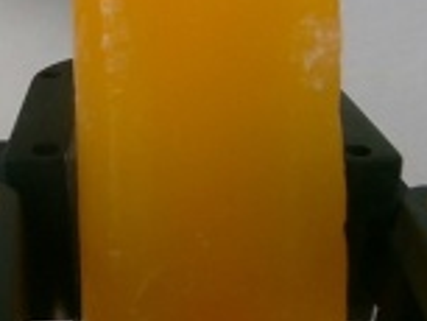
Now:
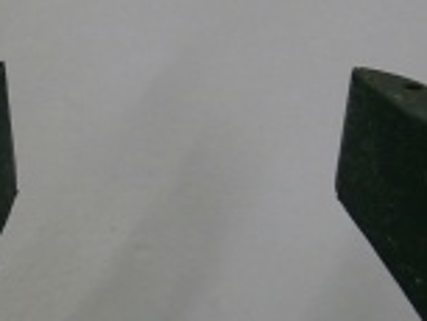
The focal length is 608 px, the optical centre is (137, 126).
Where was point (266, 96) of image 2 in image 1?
out of view
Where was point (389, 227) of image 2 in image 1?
on the gripper
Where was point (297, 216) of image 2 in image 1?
out of view
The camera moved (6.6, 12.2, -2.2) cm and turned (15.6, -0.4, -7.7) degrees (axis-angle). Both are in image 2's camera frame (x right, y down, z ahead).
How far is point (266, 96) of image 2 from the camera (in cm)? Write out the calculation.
In image 1: out of view, so can't triangulate
Estimated depth: about 18.4 cm
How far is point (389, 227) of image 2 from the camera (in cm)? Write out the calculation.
In image 1: it moves with the camera, so can't triangulate
Estimated depth: about 9.6 cm
